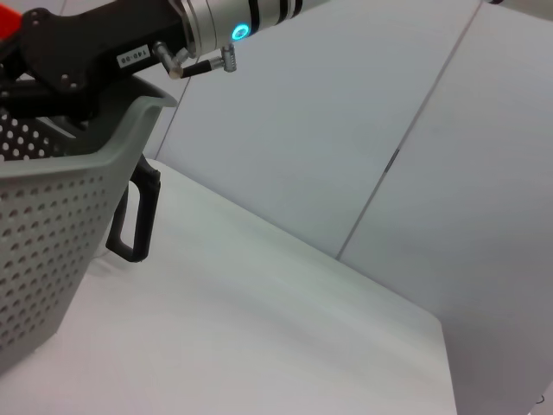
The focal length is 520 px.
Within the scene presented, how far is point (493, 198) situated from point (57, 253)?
72.9 centimetres

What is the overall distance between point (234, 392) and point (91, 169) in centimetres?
23.6

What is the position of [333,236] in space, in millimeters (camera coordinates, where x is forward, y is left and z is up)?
(929, -112, -45)

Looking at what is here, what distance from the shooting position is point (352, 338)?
64.0cm

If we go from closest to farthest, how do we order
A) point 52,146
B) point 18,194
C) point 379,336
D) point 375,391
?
1. point 18,194
2. point 52,146
3. point 375,391
4. point 379,336

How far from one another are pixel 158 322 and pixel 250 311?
0.131 metres

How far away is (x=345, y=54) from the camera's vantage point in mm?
883

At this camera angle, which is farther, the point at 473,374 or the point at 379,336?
the point at 473,374

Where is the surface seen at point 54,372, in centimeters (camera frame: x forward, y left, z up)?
(35.5, 14.4, -10.8)

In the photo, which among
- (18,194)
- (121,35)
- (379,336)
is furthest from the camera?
(379,336)

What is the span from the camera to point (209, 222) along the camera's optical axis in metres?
0.788

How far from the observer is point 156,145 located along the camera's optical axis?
3.271ft

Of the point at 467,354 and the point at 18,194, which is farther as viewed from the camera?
the point at 467,354

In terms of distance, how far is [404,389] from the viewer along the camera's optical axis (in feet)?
1.899

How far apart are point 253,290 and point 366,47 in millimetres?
472

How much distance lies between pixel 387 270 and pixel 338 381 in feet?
1.367

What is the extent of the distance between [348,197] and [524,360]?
392 mm

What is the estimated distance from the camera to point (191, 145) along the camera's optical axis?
0.980 m

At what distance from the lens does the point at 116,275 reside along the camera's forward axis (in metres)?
0.512

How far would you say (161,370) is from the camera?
16.08 inches

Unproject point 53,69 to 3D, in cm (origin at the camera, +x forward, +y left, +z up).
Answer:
(33.5, 13.7, 8.9)

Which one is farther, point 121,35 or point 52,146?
point 52,146

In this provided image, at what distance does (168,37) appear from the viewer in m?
0.355
